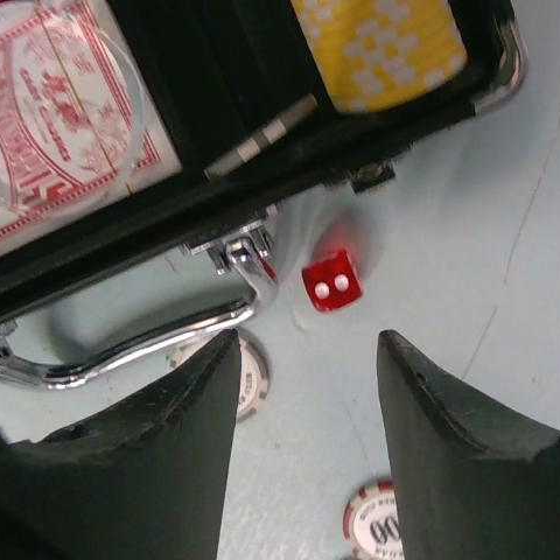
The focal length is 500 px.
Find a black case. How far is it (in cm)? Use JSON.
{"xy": [219, 49], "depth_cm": 16.5}
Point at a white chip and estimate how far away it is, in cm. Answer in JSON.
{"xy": [371, 527], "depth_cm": 20.4}
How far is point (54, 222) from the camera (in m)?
0.17
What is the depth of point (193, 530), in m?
0.09
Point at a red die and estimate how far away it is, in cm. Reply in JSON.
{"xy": [330, 277], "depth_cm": 17.1}
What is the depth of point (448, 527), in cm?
6.6
